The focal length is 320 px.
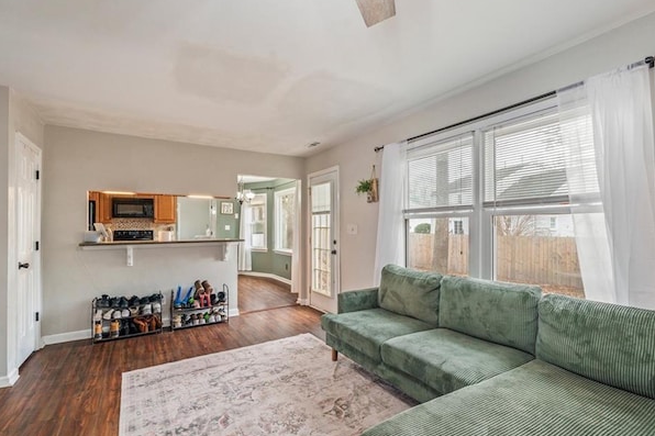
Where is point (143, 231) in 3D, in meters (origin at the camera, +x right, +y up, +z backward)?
(-2.54, -0.18, -4.39)

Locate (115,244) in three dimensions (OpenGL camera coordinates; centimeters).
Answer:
(-258, -32, -387)

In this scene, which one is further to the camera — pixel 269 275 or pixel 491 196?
pixel 269 275

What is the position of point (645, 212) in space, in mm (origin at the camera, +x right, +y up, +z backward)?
(1838, 31, -1800)

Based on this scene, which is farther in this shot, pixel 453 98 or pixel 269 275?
pixel 269 275

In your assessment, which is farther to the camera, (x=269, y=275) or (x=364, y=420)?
(x=269, y=275)

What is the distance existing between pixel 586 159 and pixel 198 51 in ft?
9.00

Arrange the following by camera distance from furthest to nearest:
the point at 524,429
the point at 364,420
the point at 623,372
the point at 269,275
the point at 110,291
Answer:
the point at 269,275
the point at 110,291
the point at 364,420
the point at 623,372
the point at 524,429

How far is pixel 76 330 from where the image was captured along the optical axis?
3.82 metres

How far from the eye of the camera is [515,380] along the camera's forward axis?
1.68 m

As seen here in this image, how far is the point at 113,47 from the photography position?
7.19 feet

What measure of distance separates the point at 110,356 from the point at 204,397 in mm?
1541

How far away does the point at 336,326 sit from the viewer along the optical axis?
2.83 m

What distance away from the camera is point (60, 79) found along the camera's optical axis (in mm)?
2644

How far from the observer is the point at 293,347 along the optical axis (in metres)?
3.46

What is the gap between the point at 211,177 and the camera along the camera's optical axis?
4.68m

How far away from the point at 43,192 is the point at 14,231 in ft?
3.37

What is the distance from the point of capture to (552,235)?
235 centimetres

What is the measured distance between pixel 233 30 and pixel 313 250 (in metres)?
3.80

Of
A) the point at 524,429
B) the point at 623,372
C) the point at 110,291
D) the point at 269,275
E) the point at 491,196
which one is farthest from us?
the point at 269,275

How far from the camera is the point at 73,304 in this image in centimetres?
382

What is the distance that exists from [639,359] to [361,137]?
11.1ft

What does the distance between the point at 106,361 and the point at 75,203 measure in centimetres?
194
